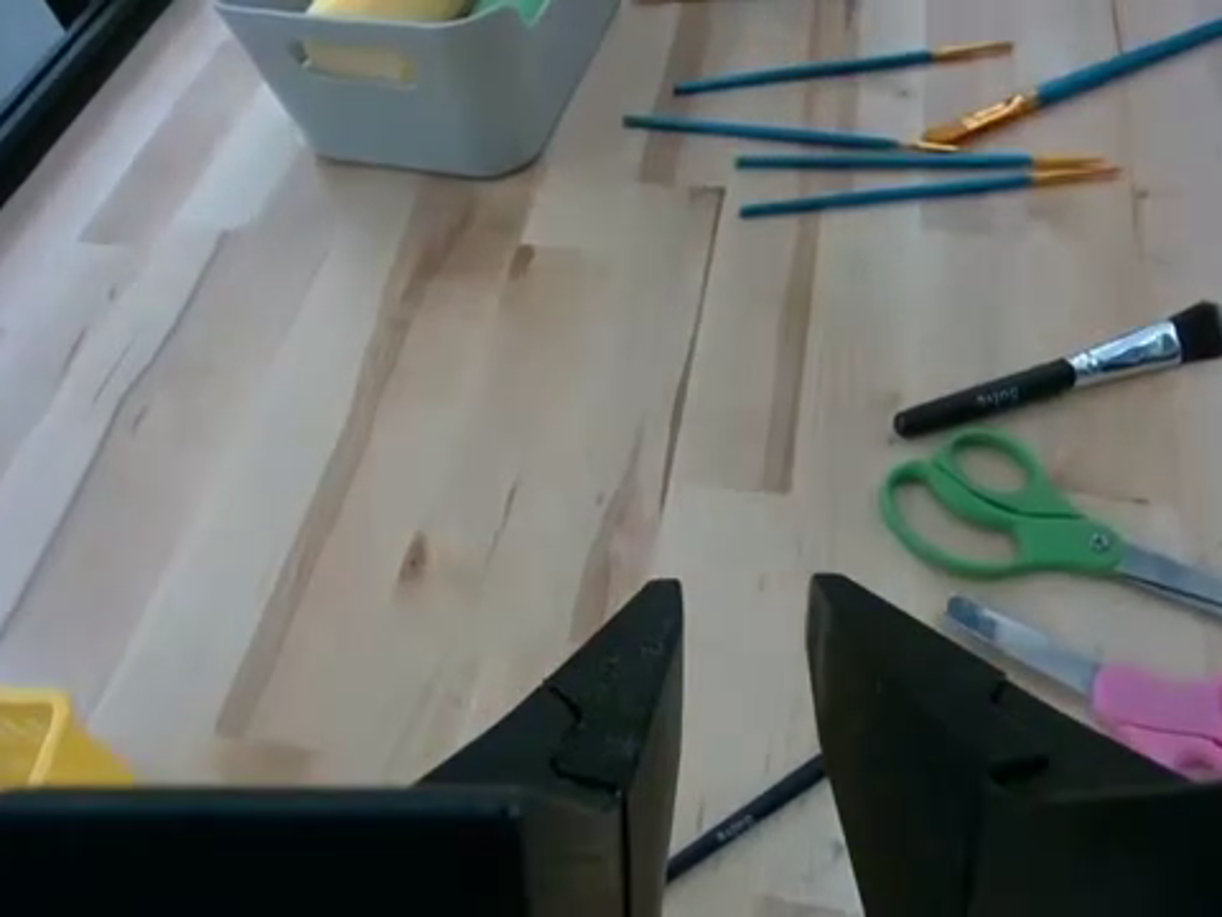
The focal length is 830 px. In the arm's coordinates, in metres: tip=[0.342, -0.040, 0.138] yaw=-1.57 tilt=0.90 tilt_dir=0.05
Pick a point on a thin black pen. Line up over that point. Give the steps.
Thin black pen: at (739, 816)
Where the gripper would land: (743, 806)
Gap right in the image ~ -0.002 m
Gap up in the image ~ -0.003 m
Image right, in the arm's axes = (cos(yaw), sin(yaw)) = (cos(-1.57), sin(-1.57)) = (0.001, -1.000)
Image up, in the arm's axes = (-sin(yaw), cos(yaw)) = (1.000, 0.001)
Move = gap right * image right + gap up * image up = -0.002 * (0.001, -1.000) + (-0.003) * (1.000, 0.001) = (-0.003, 0.002) m
New position = tip + move = (0.342, -0.040) + (-0.003, 0.002) = (0.339, -0.038) m
Distance to move = sqrt((-0.003)**2 + 0.002**2) = 0.004 m
Lined up before moving (within 0.02 m)? 0.004 < 0.02, so yes
